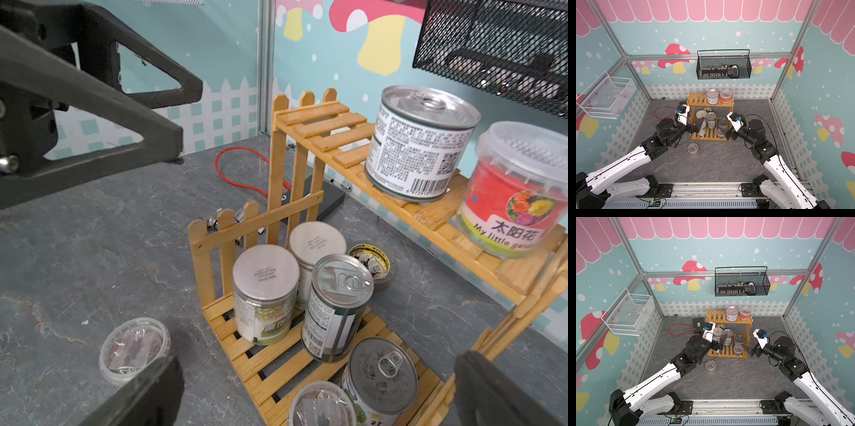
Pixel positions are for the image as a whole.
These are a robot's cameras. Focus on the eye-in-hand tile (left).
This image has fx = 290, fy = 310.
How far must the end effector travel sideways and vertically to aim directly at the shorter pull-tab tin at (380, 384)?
0.065 meters right, 0.200 meters down

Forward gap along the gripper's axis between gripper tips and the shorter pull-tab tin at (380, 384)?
about 0.137 meters

